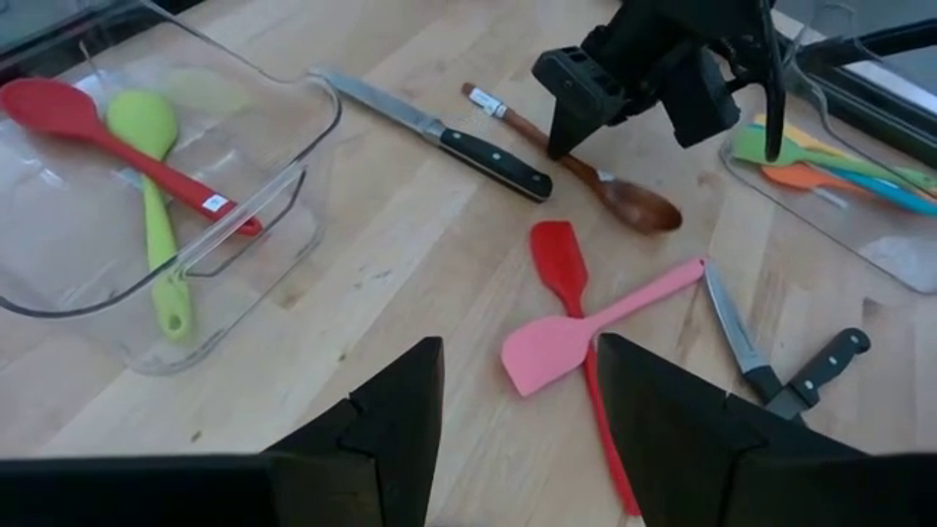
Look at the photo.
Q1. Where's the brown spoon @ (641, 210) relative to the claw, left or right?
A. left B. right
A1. B

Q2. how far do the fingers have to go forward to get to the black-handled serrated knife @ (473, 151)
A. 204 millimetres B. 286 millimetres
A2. B

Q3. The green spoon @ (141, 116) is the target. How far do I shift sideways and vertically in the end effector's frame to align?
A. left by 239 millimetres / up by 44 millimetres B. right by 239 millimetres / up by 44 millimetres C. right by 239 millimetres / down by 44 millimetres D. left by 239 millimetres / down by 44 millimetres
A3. A

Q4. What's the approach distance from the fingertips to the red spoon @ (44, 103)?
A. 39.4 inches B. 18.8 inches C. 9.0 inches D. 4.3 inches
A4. C

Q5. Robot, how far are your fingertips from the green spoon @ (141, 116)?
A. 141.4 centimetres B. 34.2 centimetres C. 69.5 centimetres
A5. B

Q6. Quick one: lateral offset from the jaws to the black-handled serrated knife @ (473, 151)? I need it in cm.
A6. Left by 1.0 centimetres

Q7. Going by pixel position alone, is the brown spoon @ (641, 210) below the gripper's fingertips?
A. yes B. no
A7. B

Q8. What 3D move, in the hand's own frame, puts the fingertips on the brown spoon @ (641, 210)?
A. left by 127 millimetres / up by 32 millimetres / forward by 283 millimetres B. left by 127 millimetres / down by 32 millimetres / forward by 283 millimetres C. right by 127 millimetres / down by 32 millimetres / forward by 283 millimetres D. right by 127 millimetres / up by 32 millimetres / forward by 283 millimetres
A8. C

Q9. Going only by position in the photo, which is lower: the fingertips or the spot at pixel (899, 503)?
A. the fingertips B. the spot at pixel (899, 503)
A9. B

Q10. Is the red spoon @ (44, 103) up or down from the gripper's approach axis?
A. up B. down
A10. A

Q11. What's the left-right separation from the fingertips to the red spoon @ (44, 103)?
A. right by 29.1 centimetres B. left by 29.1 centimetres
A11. B

